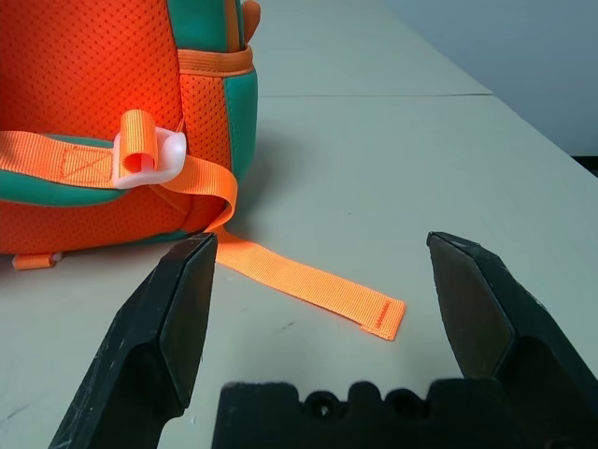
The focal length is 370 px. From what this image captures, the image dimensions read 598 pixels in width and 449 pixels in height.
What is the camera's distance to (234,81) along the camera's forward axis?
0.692 feet

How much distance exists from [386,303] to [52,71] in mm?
214

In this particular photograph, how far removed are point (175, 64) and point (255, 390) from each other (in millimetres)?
181

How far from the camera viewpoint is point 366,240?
10.19 inches

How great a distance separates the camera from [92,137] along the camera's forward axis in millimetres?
193

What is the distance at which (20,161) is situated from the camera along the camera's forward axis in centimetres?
16.6

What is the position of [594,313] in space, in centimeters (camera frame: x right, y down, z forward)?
(18.1, 5.3, 21.8)

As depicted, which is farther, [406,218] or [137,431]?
[406,218]

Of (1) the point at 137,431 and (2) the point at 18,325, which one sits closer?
(1) the point at 137,431

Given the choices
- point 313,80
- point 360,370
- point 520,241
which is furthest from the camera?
point 313,80

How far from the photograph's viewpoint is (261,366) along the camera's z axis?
7.25 inches

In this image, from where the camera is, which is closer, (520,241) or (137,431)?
(137,431)

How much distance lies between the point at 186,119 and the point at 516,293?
0.589ft

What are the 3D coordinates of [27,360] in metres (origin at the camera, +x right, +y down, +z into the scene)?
(-0.132, 0.067, 0.181)

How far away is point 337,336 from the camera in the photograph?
0.200m

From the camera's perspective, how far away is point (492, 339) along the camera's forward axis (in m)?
0.084

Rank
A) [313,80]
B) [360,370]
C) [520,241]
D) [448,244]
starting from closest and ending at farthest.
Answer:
[448,244], [360,370], [520,241], [313,80]

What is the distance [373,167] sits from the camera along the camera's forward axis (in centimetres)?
33.3

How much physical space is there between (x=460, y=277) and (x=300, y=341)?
0.113 meters

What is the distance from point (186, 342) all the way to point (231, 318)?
11.6 centimetres

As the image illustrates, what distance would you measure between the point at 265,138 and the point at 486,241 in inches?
8.51

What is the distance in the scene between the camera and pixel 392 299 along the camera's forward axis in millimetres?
217

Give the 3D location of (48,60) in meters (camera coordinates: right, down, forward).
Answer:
(-0.118, -0.079, 0.175)
